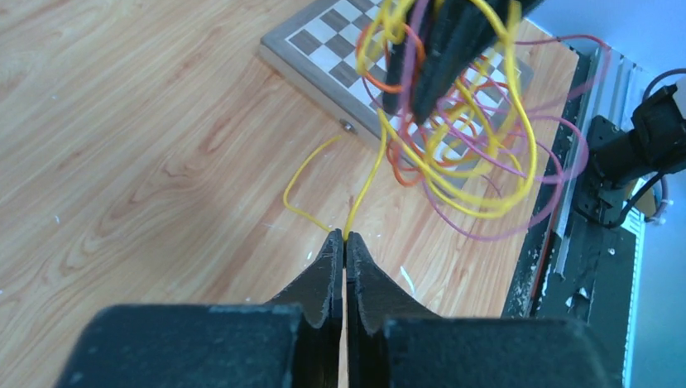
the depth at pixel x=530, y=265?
17.2 inches
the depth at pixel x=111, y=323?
1.3 inches
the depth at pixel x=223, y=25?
17.2 inches
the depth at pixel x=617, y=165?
18.8 inches
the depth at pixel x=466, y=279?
15.4 inches
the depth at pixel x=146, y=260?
12.3 inches
